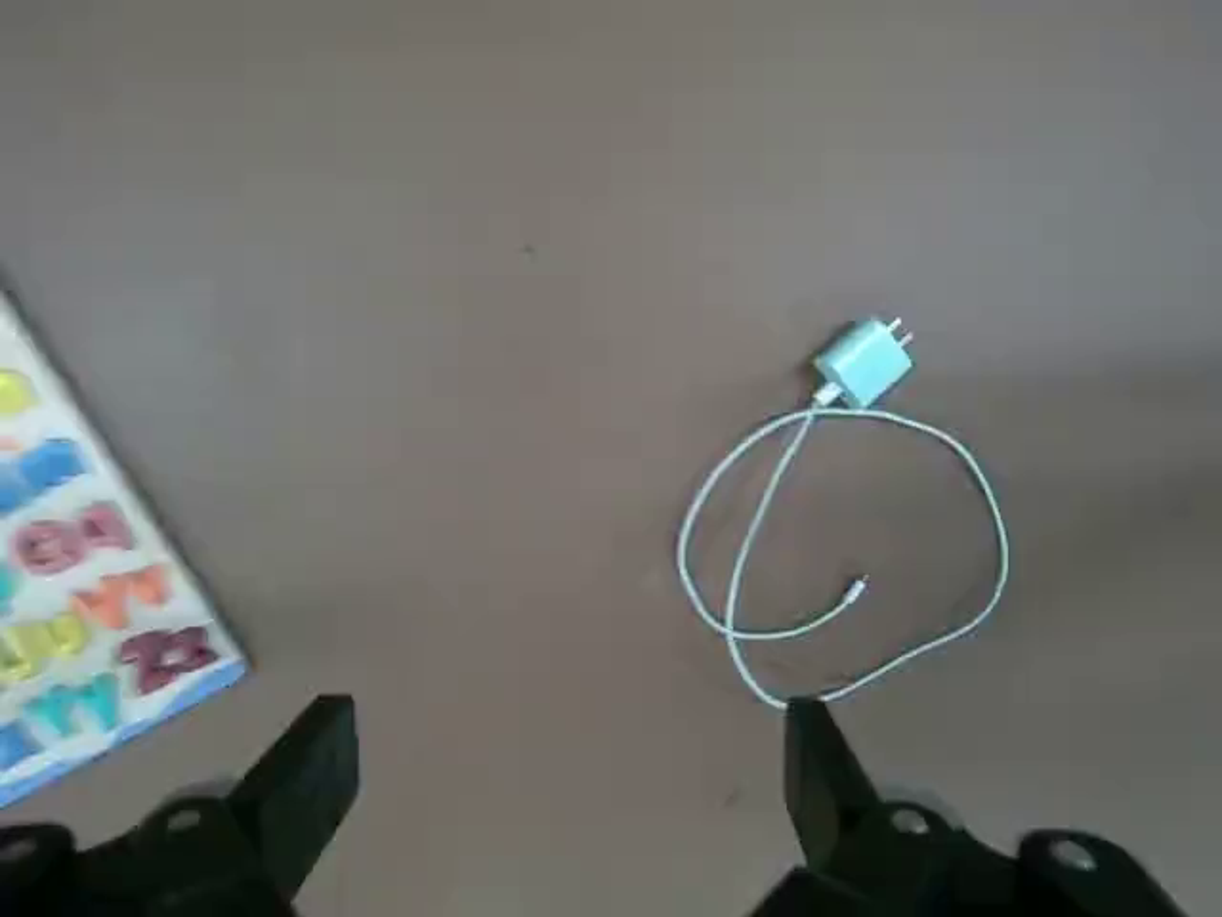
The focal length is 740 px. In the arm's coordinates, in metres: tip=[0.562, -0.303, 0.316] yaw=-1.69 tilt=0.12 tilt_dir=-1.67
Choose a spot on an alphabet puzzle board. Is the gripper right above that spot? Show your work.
Alphabet puzzle board: at (117, 644)
Spot straight below the gripper: (547, 487)
Offset right in the image: about -0.267 m
Offset up in the image: about -0.092 m
Image right, in the arm's axes = (cos(yaw), sin(yaw)) = (cos(-1.69), sin(-1.69)) = (-0.119, -0.993)
Image up, in the arm's axes = (-sin(yaw), cos(yaw)) = (0.993, -0.119)
Move = offset right * image right + offset up * image up = -0.267 * (-0.119, -0.993) + (-0.092) * (0.993, -0.119) = (-0.060, 0.276) m
Goal = tip + move = (0.562, -0.303) + (-0.060, 0.276) = (0.502, -0.027) m
Distance to move = sqrt((-0.060)^2 + 0.276^2) = 0.282 m
Lined up (within 0.02 m)? 0.282 >= 0.02, so no
